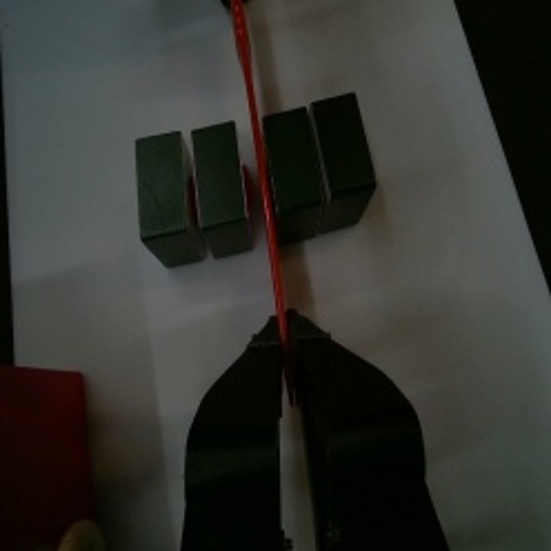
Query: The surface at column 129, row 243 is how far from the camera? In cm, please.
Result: approx. 18.7cm
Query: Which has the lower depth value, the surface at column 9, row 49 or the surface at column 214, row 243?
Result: the surface at column 214, row 243
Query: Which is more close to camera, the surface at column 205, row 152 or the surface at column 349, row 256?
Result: the surface at column 205, row 152
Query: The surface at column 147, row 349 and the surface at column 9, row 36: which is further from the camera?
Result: the surface at column 9, row 36
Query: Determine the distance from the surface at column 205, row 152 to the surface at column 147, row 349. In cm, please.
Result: approx. 8.1cm
